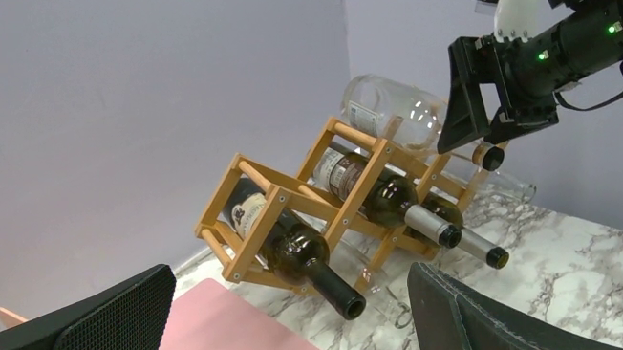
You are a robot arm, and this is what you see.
Check the distance from my fingertips to the wine rack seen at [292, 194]. Reply in plain English. Answer: Something like 333 mm.
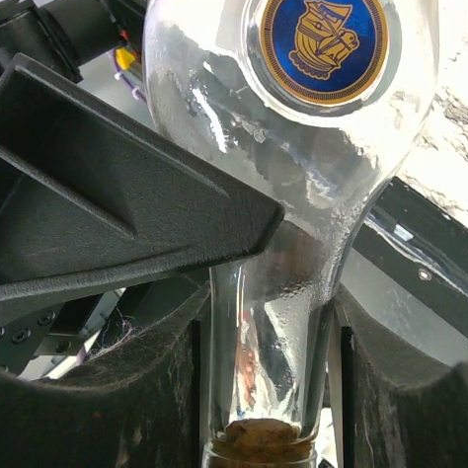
Check the distance from my fingertips to the blue round label. Reply in plain English. Answer: Something like 85 mm.
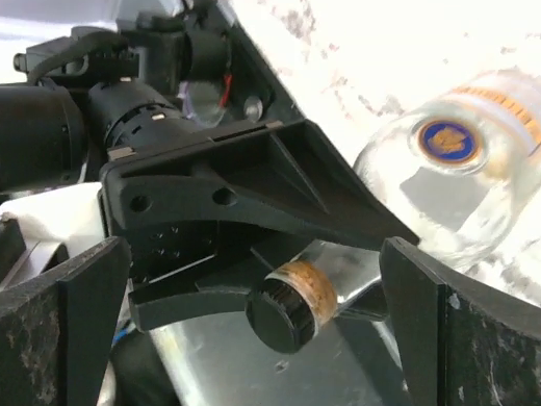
Check the distance from my fingertips to the blue round label. Reply in plain English. Answer: Something like 121 mm.
